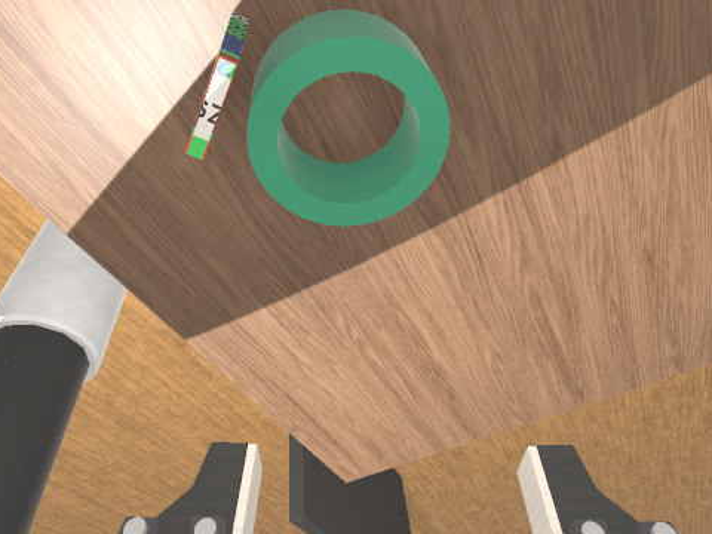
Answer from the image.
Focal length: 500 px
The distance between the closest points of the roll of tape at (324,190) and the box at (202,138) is 0.013 meters.
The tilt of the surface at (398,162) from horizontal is 90 degrees.
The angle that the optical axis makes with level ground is 49 degrees.
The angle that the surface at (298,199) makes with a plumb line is 89 degrees.
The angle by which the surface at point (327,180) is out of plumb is 0 degrees.
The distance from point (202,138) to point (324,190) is 0.084 meters.
